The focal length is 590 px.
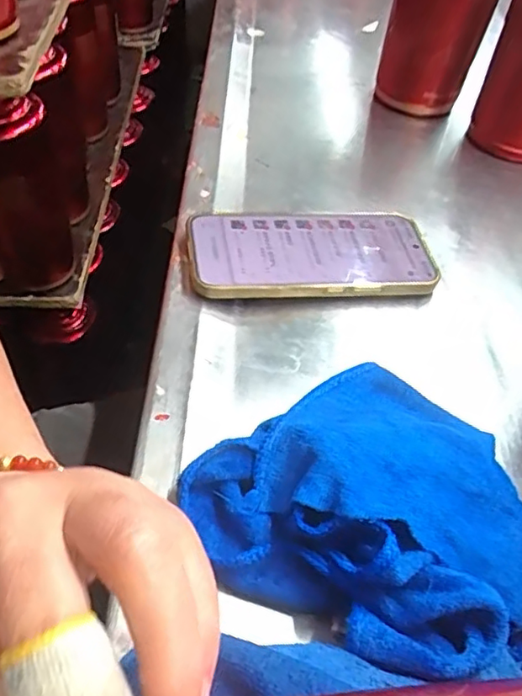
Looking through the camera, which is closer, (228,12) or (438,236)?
(438,236)

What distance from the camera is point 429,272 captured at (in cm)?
39.0

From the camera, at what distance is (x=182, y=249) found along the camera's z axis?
0.39m

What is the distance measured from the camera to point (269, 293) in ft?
1.23

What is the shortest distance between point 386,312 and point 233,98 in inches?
10.63

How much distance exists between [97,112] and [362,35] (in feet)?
1.10

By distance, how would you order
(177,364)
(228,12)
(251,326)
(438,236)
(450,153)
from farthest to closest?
(228,12) > (450,153) > (438,236) > (251,326) > (177,364)

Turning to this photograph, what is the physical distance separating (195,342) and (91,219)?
40.2 cm

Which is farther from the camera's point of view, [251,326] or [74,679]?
[251,326]

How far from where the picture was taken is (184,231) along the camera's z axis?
39.9 cm

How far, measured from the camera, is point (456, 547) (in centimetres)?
23.6

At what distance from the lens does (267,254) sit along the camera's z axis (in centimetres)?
38.8

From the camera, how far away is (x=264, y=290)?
37.2 centimetres

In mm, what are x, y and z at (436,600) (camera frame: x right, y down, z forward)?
(65, 94, 217)

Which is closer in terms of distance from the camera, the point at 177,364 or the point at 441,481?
the point at 441,481

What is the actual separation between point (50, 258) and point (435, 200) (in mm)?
360

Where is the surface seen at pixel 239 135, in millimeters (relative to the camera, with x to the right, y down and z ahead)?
(-18, -172, 500)

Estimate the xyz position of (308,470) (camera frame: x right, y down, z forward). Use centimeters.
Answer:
(2.0, 5.3, 25.4)

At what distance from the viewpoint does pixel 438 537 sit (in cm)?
23.6

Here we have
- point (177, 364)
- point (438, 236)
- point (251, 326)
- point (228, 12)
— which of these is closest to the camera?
point (177, 364)

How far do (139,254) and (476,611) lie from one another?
748 millimetres

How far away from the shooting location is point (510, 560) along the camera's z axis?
0.24 meters

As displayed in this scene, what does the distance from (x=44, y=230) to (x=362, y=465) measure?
42.5 cm
